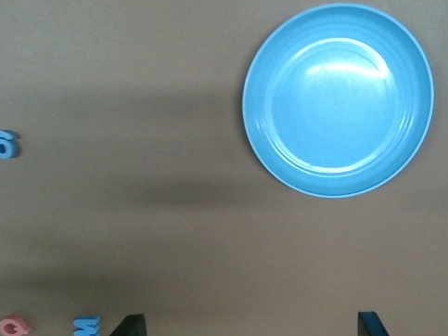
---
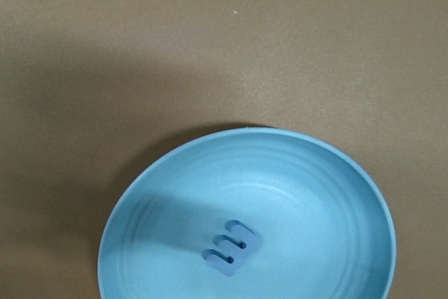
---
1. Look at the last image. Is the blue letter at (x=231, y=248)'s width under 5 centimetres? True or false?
true
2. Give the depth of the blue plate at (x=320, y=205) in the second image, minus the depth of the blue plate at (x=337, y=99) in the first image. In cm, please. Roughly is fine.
-17
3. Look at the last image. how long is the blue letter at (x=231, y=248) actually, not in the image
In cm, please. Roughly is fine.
4
